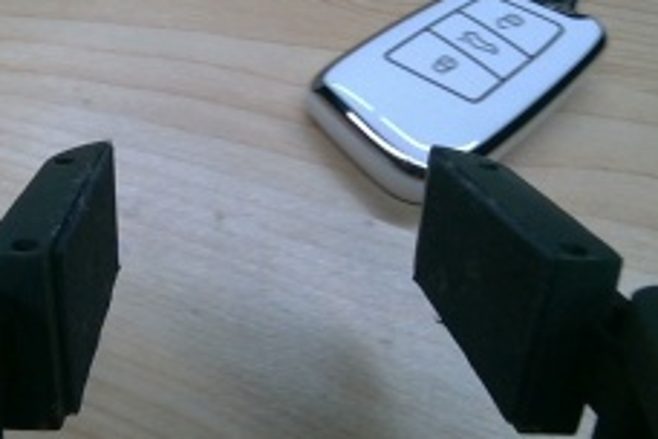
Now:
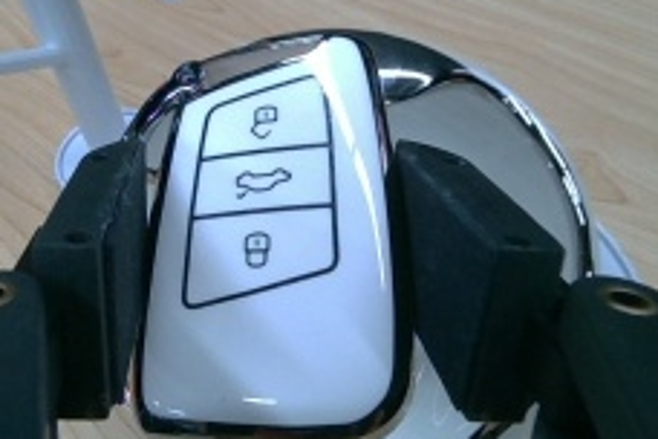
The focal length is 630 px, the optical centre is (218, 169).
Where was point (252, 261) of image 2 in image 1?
moved
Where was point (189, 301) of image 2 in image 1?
moved
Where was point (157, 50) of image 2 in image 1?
out of view
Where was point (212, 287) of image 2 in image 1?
moved
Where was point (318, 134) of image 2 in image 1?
moved
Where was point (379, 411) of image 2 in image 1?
moved
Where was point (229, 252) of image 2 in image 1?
moved
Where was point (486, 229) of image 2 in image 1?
on the gripper
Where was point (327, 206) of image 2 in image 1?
moved
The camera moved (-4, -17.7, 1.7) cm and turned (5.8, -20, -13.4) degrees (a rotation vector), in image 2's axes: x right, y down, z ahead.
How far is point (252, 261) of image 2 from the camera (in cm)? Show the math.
In image 1: it moved, so can't triangulate
Depth by eye: about 9.6 cm
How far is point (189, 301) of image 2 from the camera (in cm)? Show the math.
In image 1: it moved, so can't triangulate
Depth by eye: about 9.6 cm
